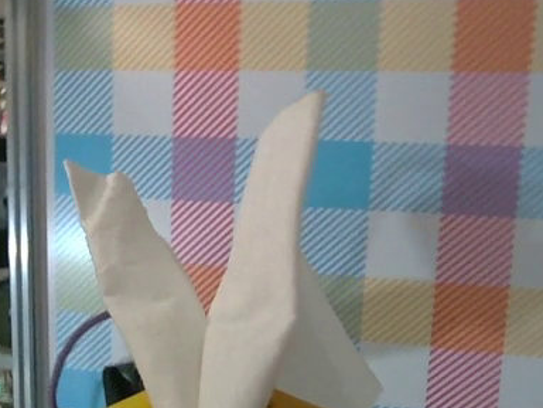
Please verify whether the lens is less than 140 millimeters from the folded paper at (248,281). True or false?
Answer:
True
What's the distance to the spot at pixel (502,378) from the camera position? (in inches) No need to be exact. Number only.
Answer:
29
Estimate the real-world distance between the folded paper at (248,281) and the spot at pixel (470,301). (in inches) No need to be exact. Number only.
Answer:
28
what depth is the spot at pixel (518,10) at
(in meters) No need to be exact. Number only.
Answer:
0.69
